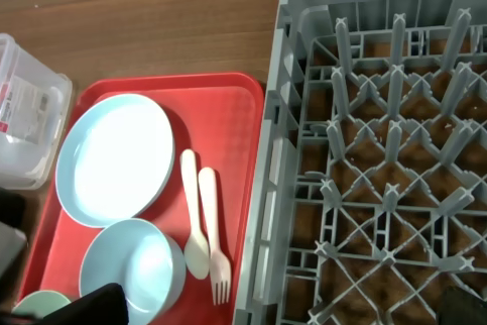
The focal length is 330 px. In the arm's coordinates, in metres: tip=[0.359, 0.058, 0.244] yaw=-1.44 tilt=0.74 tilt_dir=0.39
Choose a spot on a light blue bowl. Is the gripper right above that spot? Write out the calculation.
Light blue bowl: pixel (129, 273)
Spot straight below the gripper: (340, 283)
Error right in the image ≈ -0.251 m
Error up in the image ≈ 0.009 m
Image right, in the arm's axes = (cos(yaw), sin(yaw)) = (cos(-1.44), sin(-1.44)) = (0.130, -0.991)
Image up, in the arm's axes = (-sin(yaw), cos(yaw)) = (0.991, 0.130)
Move = error right × image right + error up × image up = -0.251 × (0.130, -0.991) + 0.009 × (0.991, 0.130) = (-0.024, 0.250) m
Target = tip + move = (0.359, 0.058) + (-0.024, 0.250) = (0.335, 0.308) m
Length of the move = √((-0.024)² + 0.250²) = 0.251 m
Lined up (within 0.02 m)? 0.251 ≥ 0.02, so no
